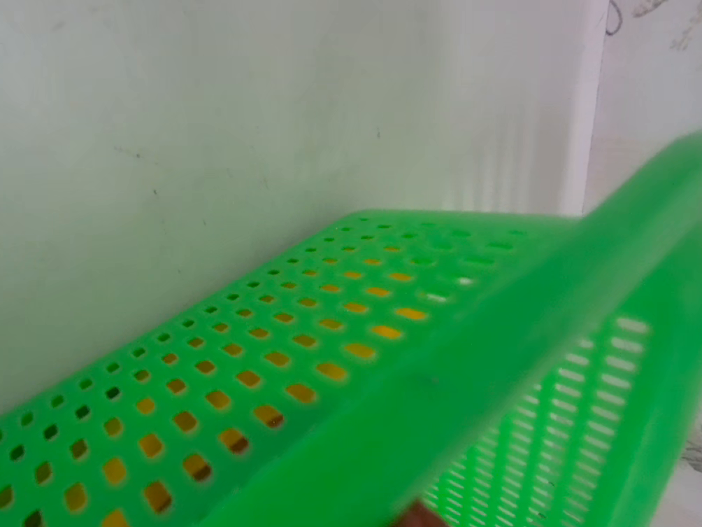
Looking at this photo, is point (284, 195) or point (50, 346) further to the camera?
point (284, 195)

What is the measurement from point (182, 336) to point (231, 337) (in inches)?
0.64

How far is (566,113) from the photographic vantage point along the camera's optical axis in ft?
0.90

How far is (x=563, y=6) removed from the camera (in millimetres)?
239

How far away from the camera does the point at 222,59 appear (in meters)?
0.12

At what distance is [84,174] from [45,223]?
0.01 metres

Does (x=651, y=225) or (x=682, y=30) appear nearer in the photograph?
(x=651, y=225)

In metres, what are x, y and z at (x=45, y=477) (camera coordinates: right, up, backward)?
(-0.063, -0.042, -0.083)

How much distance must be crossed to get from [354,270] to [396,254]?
0.01m

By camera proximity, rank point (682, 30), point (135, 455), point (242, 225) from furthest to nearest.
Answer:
point (682, 30), point (242, 225), point (135, 455)

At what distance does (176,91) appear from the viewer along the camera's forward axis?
0.12 metres

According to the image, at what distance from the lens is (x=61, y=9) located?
93 mm

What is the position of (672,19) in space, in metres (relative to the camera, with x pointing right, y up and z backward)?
(0.149, 0.108, -0.284)

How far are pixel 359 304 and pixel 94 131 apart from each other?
0.250 feet

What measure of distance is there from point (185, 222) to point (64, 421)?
0.195 feet

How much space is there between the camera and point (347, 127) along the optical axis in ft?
0.54

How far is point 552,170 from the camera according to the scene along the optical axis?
11.27 inches

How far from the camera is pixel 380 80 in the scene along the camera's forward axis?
169 millimetres

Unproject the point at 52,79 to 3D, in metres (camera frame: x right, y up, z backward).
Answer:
(-0.065, 0.038, -0.094)

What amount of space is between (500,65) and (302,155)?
0.347 feet

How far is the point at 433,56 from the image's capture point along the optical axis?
18.5cm

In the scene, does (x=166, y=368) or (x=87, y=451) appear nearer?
(x=87, y=451)

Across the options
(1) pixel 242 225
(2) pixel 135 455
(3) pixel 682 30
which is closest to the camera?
(2) pixel 135 455
